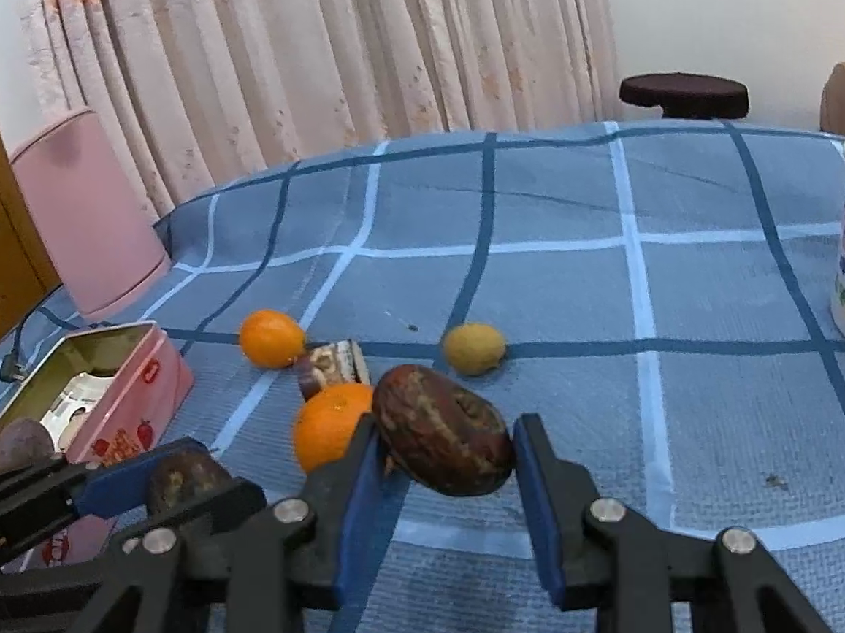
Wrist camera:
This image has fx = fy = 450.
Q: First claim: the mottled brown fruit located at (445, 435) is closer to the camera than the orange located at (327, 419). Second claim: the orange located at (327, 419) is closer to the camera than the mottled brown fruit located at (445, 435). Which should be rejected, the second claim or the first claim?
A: The second claim.
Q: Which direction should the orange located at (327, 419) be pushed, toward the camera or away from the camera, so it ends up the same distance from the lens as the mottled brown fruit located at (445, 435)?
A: Toward the camera.
